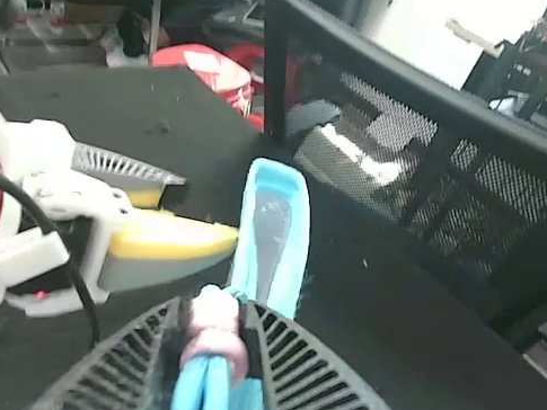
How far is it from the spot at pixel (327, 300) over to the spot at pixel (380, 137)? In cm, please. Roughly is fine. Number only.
19
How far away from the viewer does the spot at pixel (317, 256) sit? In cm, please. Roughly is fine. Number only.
51
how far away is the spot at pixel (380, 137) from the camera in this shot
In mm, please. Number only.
546
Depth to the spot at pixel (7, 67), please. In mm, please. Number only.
1798
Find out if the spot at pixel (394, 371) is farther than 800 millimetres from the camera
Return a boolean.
false
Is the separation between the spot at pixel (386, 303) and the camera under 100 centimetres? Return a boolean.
true
